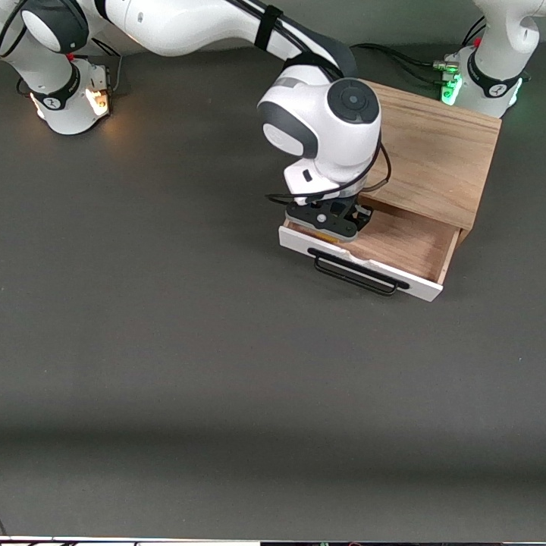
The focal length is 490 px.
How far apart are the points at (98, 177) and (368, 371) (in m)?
0.788
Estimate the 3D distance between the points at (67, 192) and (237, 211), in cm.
42.5
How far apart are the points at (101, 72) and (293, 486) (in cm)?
111.9
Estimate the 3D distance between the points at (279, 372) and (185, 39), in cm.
65.3
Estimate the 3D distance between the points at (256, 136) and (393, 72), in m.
0.408
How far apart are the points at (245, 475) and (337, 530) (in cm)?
20.0
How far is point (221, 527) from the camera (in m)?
0.939
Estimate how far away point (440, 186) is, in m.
0.935
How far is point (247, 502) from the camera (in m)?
0.950
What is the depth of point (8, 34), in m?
0.956
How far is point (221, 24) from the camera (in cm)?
70.7
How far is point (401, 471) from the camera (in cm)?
96.2
